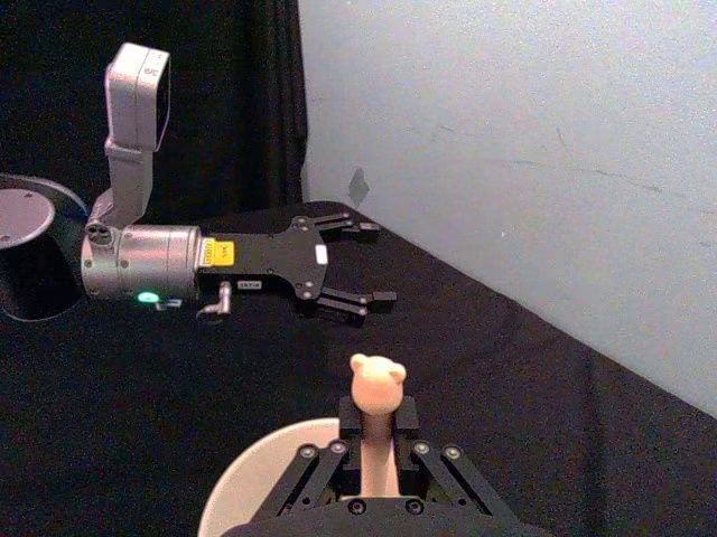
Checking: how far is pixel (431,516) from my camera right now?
Somewhere near 9.4 centimetres.

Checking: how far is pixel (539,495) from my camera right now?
Somewhere near 31.1 centimetres.

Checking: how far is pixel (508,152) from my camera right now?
Somewhere near 51.3 centimetres.

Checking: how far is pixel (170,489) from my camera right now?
Somewhere near 30.5 centimetres.

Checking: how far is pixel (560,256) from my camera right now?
Somewhere near 48.4 centimetres.

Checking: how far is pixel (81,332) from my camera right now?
Somewhere near 45.7 centimetres.

